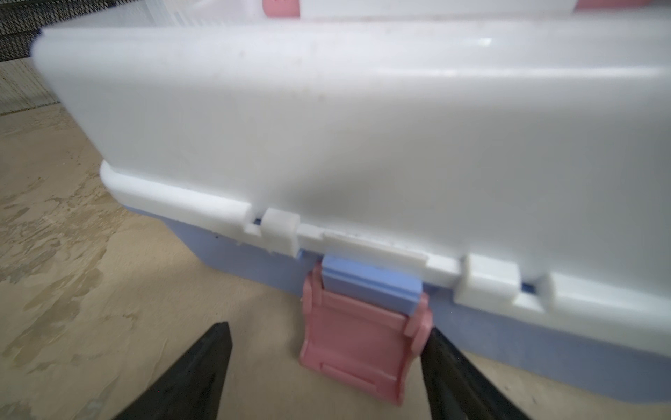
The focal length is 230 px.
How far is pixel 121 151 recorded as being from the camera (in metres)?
0.085

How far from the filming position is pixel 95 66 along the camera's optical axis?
65 mm

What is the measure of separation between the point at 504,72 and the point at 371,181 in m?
0.032

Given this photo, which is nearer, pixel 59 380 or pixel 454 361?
pixel 454 361

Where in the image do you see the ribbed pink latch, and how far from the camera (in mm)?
[359, 345], 99 mm

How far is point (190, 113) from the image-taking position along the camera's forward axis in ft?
0.212

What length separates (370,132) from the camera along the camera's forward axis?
5.3 centimetres

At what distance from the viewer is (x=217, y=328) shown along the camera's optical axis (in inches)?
3.50

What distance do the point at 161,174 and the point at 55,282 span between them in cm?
17.0

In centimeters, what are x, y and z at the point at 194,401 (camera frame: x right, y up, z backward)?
(-4.1, -5.9, -7.5)

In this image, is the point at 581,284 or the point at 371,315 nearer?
the point at 581,284

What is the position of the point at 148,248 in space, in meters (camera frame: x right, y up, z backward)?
(-0.134, -0.033, -0.181)

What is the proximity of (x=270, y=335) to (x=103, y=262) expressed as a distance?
0.145 meters

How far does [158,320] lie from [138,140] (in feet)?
0.382

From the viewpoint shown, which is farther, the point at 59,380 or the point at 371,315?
the point at 59,380

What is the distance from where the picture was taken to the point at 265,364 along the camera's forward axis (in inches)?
4.89

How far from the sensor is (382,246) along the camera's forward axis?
7.0cm

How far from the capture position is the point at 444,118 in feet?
0.153
